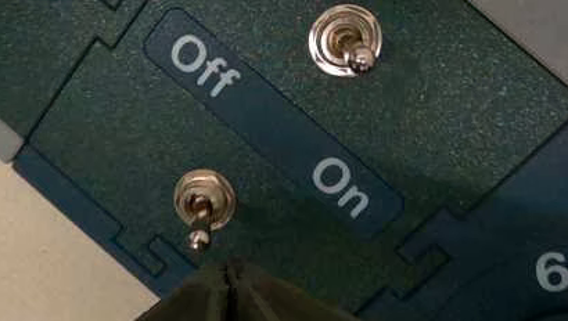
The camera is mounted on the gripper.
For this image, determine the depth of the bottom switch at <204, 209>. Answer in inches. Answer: about 6.1 inches
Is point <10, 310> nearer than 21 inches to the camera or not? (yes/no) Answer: yes
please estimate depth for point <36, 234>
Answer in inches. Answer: about 10.4 inches
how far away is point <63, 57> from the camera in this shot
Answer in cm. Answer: about 15.4 centimeters
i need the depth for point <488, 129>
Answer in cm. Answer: about 14.6 centimeters
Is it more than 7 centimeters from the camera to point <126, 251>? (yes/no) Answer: yes
